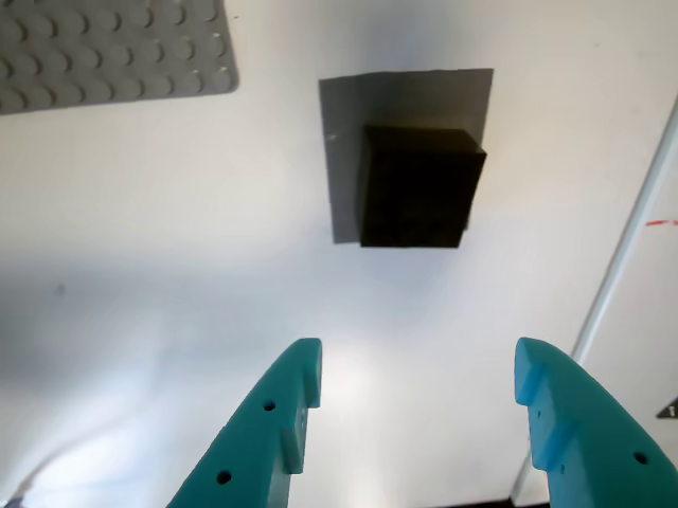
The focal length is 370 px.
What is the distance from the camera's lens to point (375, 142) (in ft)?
0.331

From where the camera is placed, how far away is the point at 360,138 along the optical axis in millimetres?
113

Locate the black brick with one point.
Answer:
(418, 185)

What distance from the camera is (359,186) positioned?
117 mm

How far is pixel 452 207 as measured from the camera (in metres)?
0.108
